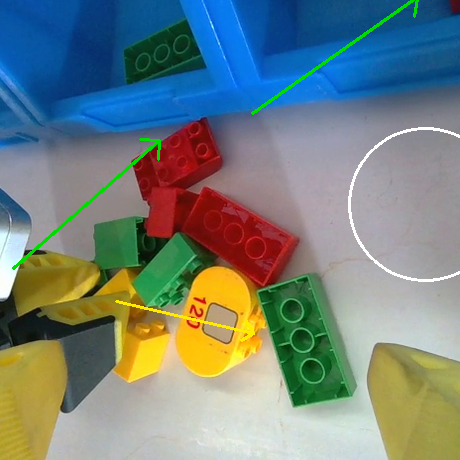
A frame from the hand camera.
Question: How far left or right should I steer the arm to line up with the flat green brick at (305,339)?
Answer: Best guess: 4.8 cm right.

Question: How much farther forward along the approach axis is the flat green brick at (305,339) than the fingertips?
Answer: 9.1 cm from the fingertips.

